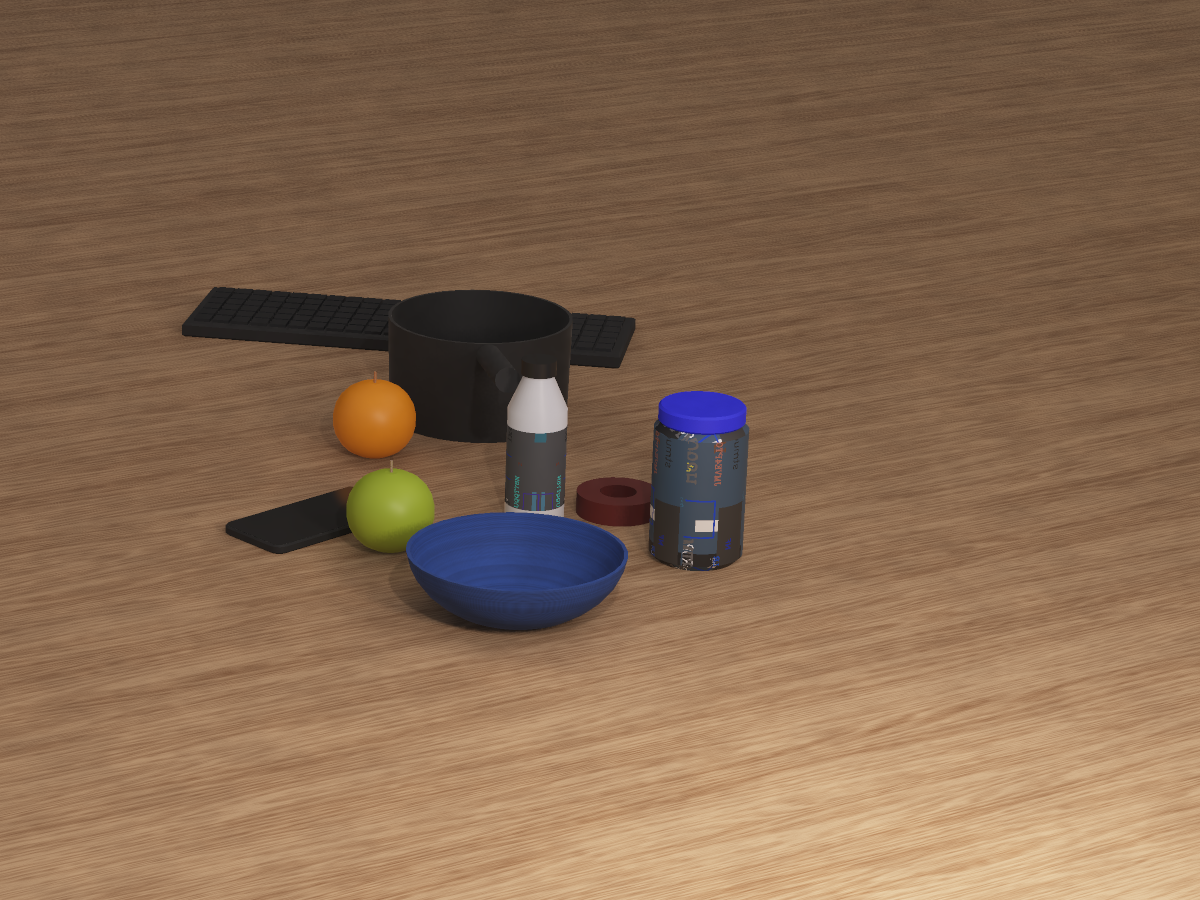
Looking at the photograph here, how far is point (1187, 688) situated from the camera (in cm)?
269.2

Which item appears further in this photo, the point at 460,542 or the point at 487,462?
the point at 487,462

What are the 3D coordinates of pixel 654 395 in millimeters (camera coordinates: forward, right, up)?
(3323, 52, 52)

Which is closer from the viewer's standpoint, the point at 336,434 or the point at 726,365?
the point at 336,434

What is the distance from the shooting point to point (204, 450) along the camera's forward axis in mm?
3127

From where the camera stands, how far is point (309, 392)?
3.293 m

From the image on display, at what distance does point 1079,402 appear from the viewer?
10.996 ft

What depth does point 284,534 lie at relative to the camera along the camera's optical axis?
291.1cm

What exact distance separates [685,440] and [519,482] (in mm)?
182

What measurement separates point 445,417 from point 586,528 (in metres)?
0.372

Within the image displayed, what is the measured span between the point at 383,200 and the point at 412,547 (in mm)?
1226

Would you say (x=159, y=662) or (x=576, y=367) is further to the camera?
(x=576, y=367)

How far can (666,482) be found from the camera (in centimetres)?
287.0

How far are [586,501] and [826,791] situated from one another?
56.5 cm

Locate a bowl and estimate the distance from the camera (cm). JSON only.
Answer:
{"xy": [516, 567], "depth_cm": 284.3}

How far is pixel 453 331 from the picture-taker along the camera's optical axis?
3.305 meters

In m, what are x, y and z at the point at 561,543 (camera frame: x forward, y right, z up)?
(2.845, -0.031, -0.076)

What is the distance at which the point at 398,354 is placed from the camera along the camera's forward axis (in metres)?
3.189
